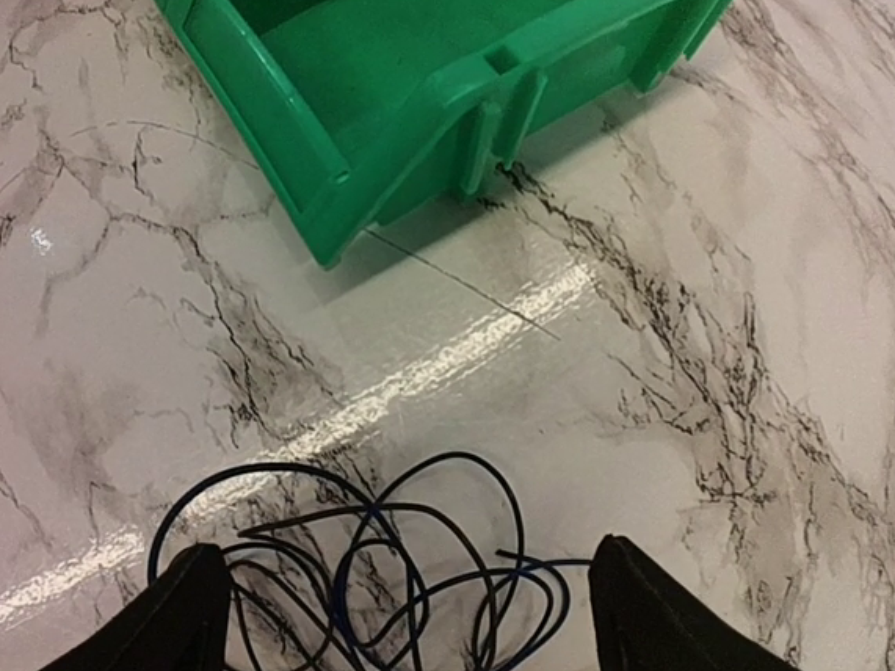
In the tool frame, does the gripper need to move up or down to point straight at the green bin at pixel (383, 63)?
Up.
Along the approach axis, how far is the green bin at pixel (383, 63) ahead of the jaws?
6.1 in.
